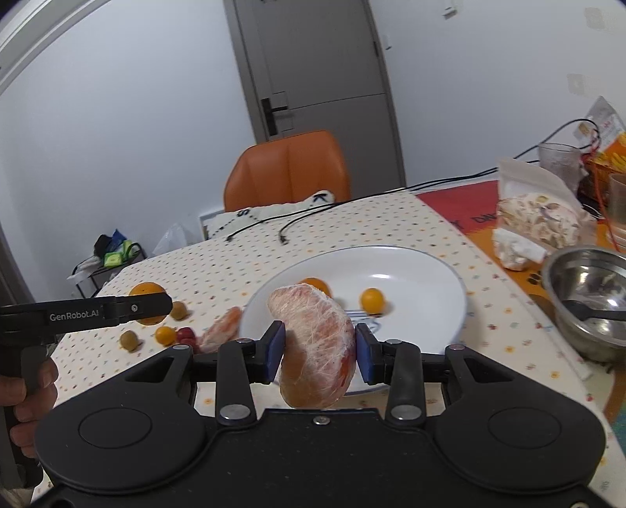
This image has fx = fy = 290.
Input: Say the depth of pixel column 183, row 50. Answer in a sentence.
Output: It's 1311 mm away.
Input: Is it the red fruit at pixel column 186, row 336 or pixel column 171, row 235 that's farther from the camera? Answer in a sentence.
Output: It's pixel column 171, row 235.
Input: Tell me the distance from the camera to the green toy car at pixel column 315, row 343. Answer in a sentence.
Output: There isn't a green toy car in this view.
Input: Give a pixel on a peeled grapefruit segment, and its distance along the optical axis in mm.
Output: column 317, row 347, 123 mm
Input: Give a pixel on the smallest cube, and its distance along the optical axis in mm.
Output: No smallest cube in view, so I can't say.
